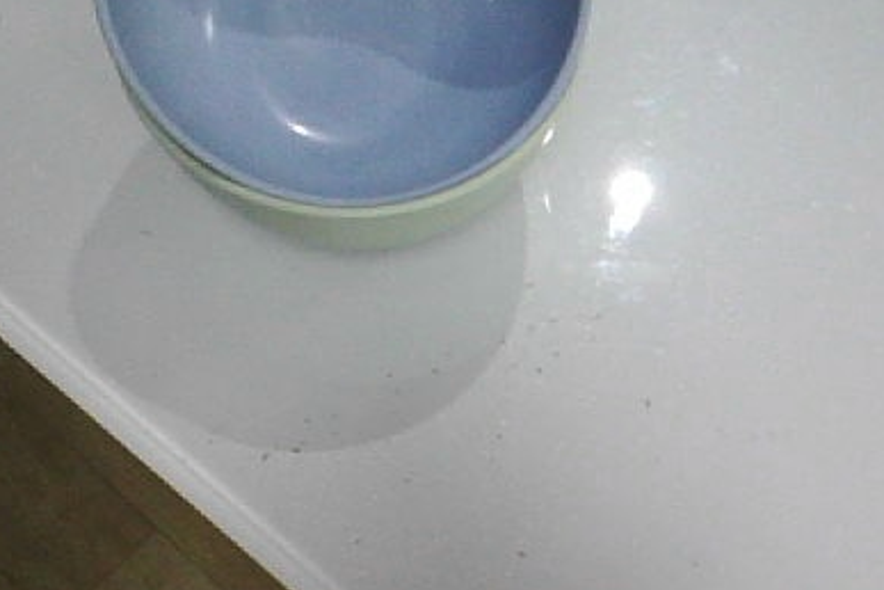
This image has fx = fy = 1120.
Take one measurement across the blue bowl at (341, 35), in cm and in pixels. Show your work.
Actual size ~ 12.7 cm
Edge pixels: (106, 37), (581, 37)
Apparent size = 581 - 106 = 475 px
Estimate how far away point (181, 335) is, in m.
0.347
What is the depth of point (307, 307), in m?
0.352
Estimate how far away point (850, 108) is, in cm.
38.9
